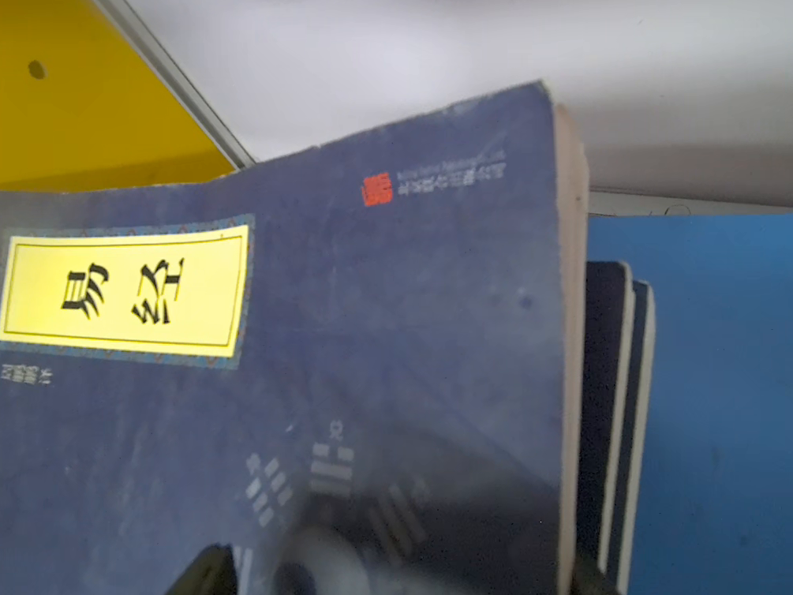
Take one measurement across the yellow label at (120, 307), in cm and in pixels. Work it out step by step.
True span ≈ 2.9 cm
Opposite edges: (118, 350), (126, 236)
Span in the image = √((126 - 118)² + (350 - 236)²) = 114 px
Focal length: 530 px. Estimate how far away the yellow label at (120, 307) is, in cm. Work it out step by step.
Depth = focal length · true span / span in the image = 530 · 2.9 / 114 = 13.5 cm
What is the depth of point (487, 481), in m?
0.079
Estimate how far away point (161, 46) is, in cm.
53.4
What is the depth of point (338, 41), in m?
0.422
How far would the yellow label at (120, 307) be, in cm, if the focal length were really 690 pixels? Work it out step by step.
Depth = focal length · true span / span in the image = 690 · 2.9 / 114 = 17.6 cm
